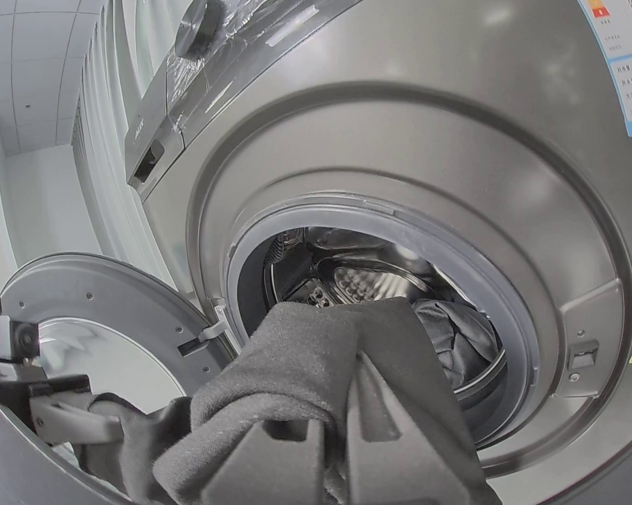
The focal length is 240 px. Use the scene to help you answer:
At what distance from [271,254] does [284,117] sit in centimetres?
16.6

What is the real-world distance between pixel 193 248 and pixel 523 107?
1.113 feet

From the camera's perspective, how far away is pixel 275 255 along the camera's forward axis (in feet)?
0.952

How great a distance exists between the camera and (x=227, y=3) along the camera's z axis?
124mm

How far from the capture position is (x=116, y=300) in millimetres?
265

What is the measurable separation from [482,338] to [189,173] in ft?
1.399

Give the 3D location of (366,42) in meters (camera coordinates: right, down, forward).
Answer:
(0.026, -0.112, 0.100)

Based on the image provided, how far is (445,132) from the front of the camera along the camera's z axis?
106 millimetres

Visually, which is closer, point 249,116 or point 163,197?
point 249,116

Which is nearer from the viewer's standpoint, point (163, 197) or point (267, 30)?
point (267, 30)

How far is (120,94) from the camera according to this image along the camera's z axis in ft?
3.455

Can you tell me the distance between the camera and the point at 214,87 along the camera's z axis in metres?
0.164

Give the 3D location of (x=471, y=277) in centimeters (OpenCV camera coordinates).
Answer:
(9.1, 1.7, 12.9)

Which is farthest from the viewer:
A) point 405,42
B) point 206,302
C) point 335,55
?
point 206,302

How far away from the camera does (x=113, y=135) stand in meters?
1.204

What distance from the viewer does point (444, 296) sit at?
0.427 metres

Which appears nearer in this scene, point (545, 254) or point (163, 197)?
point (545, 254)

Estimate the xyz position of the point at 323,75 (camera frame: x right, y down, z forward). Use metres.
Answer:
(0.003, -0.104, 0.121)

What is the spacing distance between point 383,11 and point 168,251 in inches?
15.26

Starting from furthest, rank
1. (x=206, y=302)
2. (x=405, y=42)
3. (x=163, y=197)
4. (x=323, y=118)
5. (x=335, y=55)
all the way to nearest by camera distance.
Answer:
(x=206, y=302) → (x=163, y=197) → (x=323, y=118) → (x=335, y=55) → (x=405, y=42)

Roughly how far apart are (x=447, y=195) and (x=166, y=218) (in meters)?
0.337

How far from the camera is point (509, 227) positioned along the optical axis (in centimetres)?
11.0

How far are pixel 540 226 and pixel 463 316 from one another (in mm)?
270
